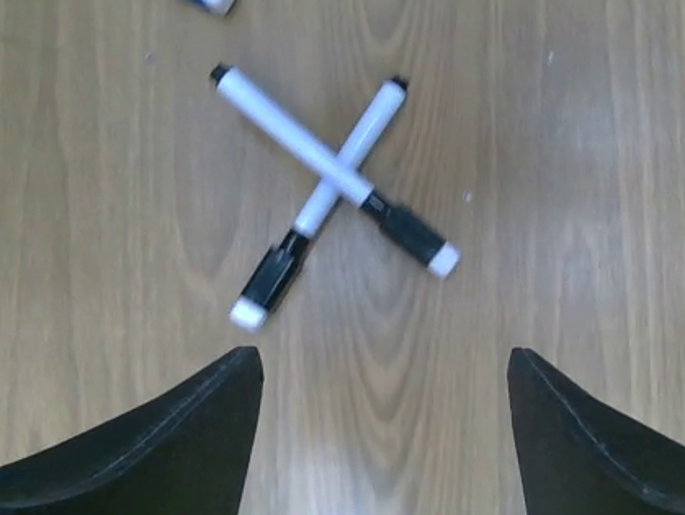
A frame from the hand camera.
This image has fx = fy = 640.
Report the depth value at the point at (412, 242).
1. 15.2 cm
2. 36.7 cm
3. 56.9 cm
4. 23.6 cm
4
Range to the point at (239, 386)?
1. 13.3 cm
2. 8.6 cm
1
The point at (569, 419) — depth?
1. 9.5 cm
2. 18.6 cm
1
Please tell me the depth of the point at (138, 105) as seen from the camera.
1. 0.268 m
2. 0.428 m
1
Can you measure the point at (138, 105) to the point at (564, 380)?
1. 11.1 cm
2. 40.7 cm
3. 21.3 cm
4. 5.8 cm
3
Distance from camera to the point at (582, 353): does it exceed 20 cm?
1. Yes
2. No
1
